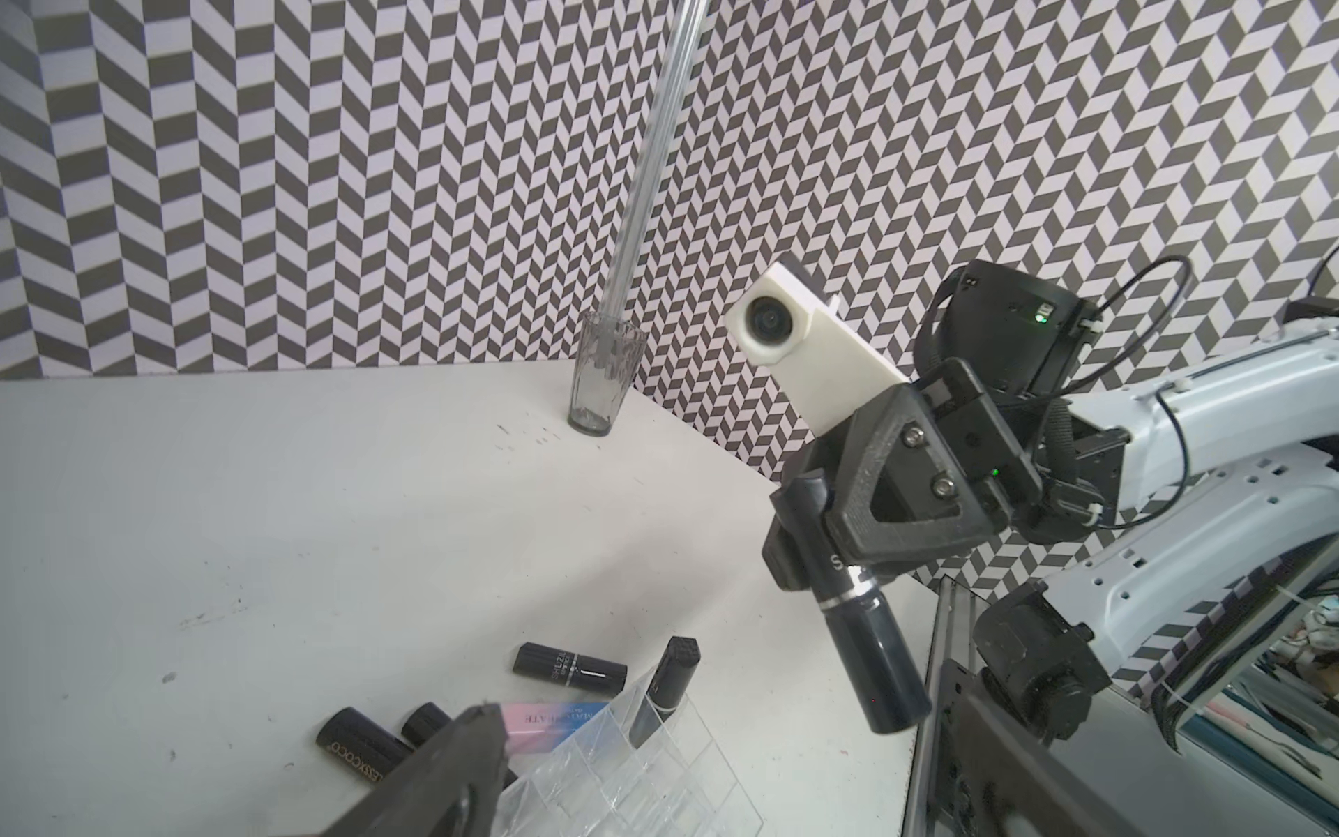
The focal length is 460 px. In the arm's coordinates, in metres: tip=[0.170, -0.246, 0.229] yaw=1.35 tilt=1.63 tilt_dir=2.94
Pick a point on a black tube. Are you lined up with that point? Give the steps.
Black tube: pixel (861, 624)
Where the gripper would land if lowered straight down: below the picture
Error right in the picture ~ 0.050 m
Error up in the picture ~ 0.047 m
Picture right, in the arm's axes = (cos(yaw), sin(yaw)) = (cos(1.35), sin(1.35)) = (0.219, 0.976)
Picture up, in the arm's axes = (-sin(yaw), cos(yaw)) = (-0.976, 0.219)
Move = error right * picture right + error up * picture up = 0.050 * (0.219, 0.976) + 0.047 * (-0.976, 0.219) = (-0.035, 0.059) m
Goal = tip + move = (0.170, -0.246) + (-0.035, 0.059) = (0.135, -0.187) m
Distance to move = sqrt((-0.035)**2 + 0.059**2) = 0.069 m
Lined up (within 0.02 m)? 0.069 >= 0.02, so no
